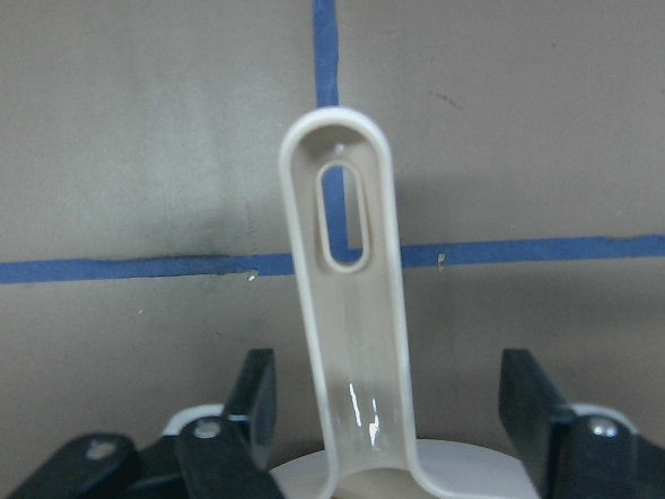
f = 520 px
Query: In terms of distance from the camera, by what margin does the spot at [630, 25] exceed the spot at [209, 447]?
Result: 5.0 in
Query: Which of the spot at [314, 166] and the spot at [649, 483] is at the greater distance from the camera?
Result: The spot at [314, 166]
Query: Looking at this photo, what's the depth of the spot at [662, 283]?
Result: 9.0 in
